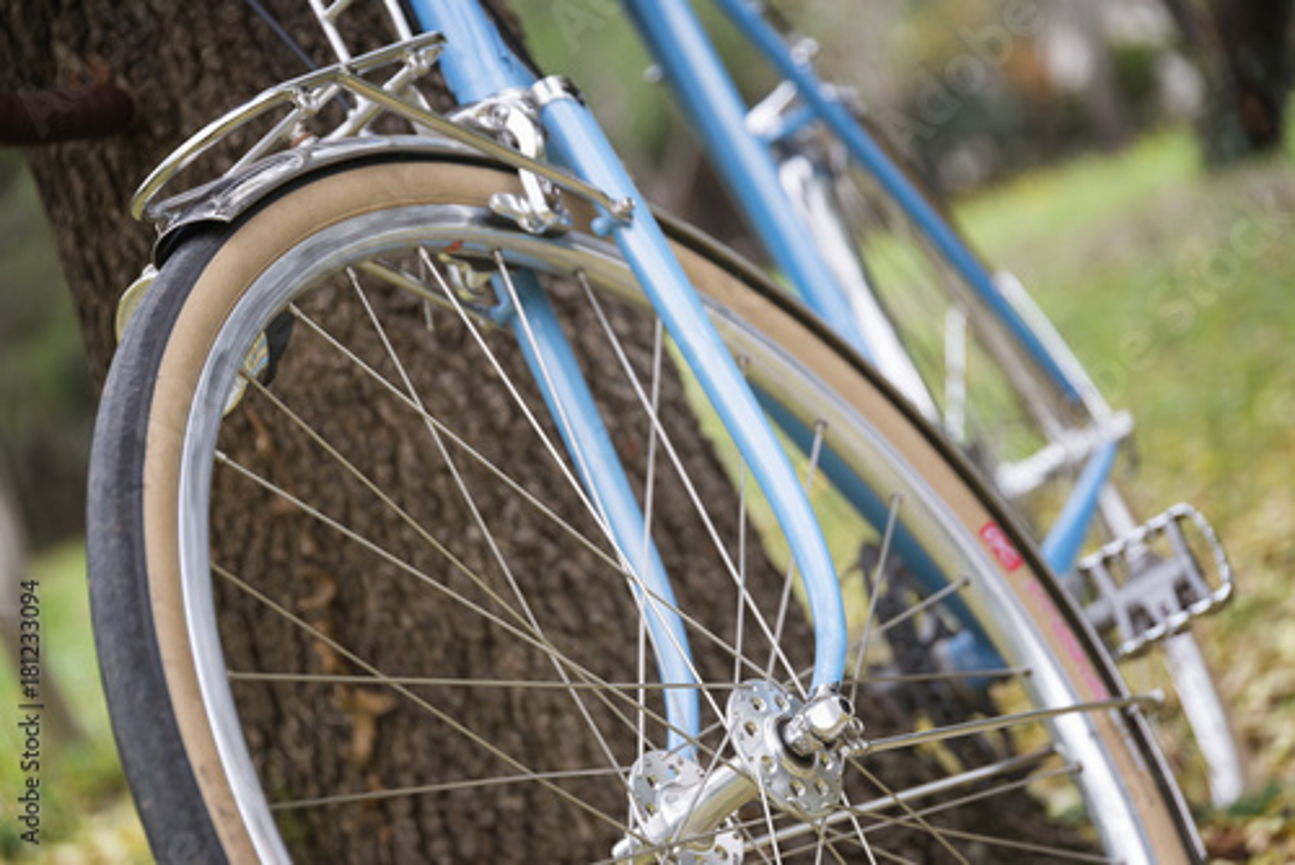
I want to know how far the bicycle pedal at [1156, 581] is from the camera.
=> ~1.37 m
Depth to the bicycle spoke at [483, 524], please.
=> ~0.98 m
Please tell me the depth of pixel [221, 345] as seen from the camera.
=> ~0.85 m
Quick one: depth of pixel [685, 415]?
=> ~1.42 m
Estimate the distance from the camera to pixel [736, 604].
=> ~1.39 m
Give me the direct distance from the bicycle pedal at [1156, 581] to the bicycle spoke at [483, 524].
=> ~0.56 m
What is the distance between the camera and pixel [244, 68]?
=> ~1.28 m
How far would I have to move to get from pixel [221, 345] to pixel [685, 415] in a straight line?
=> ~0.60 m
